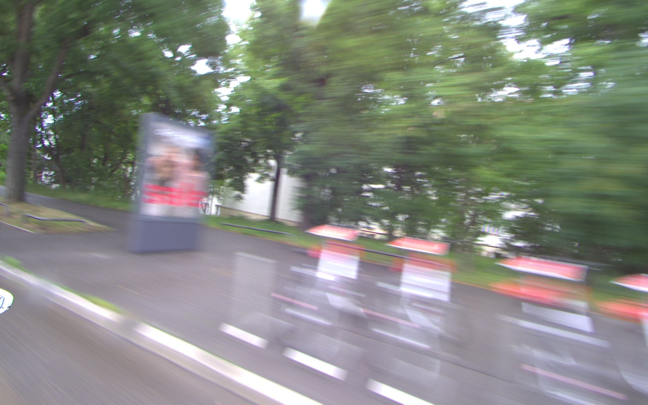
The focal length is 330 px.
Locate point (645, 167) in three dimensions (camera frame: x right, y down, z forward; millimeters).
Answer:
(5185, -686, 5395)

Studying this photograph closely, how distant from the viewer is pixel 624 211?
5.48 m

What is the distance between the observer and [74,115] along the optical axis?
1674 cm

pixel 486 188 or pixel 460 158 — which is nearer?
pixel 460 158

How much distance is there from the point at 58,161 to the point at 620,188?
28.0 metres

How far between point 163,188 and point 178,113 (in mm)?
11128

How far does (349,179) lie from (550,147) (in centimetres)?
487

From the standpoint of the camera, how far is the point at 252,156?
1985 cm

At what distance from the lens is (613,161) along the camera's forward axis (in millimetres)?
6231

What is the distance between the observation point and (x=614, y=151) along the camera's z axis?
5.85 m

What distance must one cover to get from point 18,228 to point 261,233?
5.92 meters

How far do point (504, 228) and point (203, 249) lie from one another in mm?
8029

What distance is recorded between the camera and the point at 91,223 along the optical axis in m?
9.41

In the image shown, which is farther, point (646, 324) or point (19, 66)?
point (19, 66)

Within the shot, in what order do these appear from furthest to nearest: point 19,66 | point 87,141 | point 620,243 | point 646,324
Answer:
point 87,141
point 19,66
point 620,243
point 646,324

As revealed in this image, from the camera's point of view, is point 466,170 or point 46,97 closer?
point 466,170

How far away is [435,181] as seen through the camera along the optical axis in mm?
15109

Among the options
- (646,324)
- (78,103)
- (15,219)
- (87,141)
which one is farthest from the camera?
(87,141)

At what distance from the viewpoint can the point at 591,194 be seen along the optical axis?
5926 mm

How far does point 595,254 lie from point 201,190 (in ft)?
31.3

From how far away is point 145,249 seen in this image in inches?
246

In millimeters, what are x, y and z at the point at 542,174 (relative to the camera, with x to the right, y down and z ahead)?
(5554, -911, 8528)

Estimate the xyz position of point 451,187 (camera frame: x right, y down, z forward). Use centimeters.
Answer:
(669, -126, 1767)
